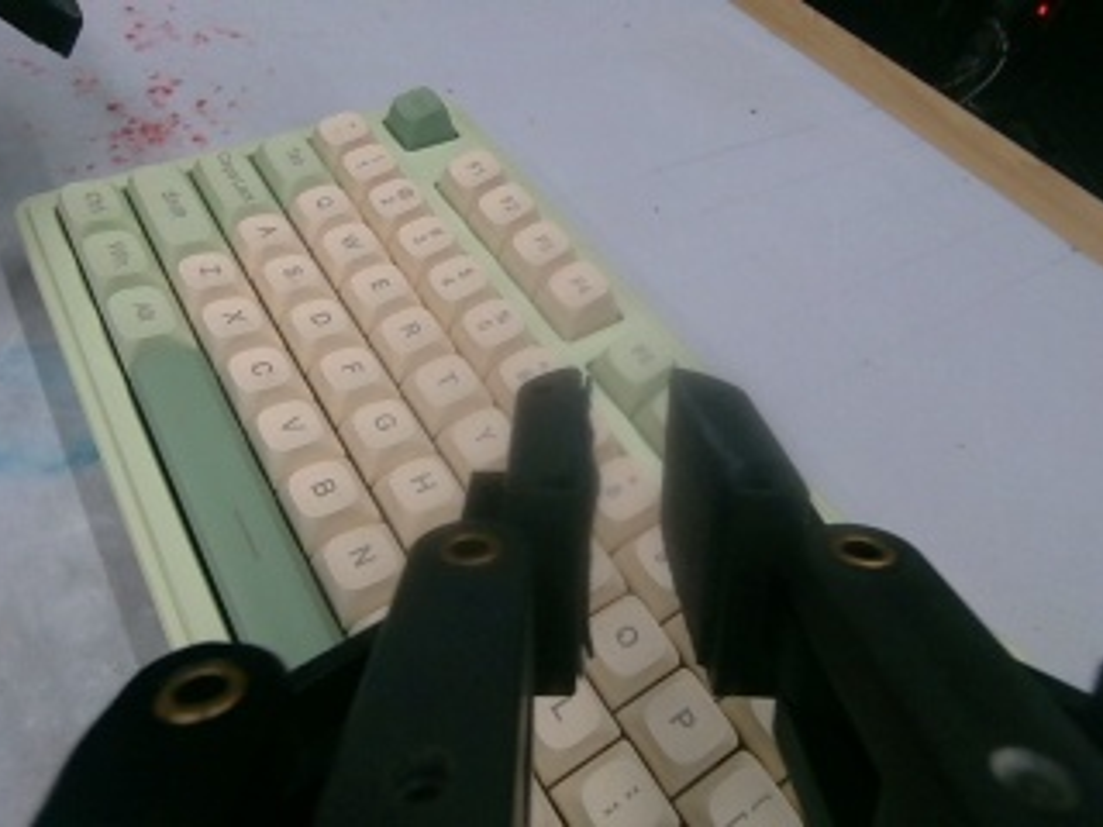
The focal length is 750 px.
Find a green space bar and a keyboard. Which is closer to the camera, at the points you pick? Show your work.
Green space bar: at (256, 570), depth ≈ 15.1 cm
Keyboard: at (318, 284), depth ≈ 20.2 cm
Compare the depths: 15.1 < 20.2
Closer: green space bar
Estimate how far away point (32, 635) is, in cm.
16.3
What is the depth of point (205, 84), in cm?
29.9
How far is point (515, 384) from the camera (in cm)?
18.6
